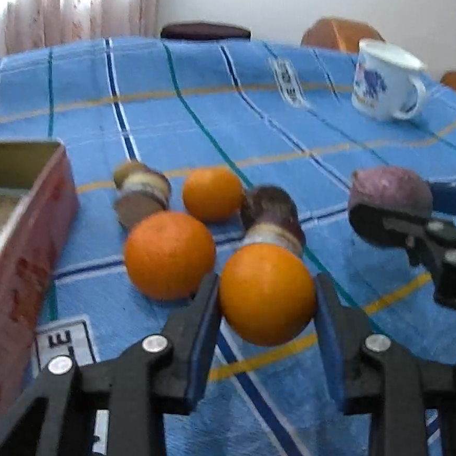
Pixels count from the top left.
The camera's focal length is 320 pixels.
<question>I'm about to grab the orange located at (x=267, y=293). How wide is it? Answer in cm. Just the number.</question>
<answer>3.6</answer>
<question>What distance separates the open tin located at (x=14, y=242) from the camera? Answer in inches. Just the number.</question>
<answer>4.4</answer>
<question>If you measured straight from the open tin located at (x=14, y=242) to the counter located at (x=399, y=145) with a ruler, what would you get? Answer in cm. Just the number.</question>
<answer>38.1</answer>
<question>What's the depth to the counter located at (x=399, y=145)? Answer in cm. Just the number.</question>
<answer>36.1</answer>
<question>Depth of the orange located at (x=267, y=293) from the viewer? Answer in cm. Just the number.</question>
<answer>9.9</answer>
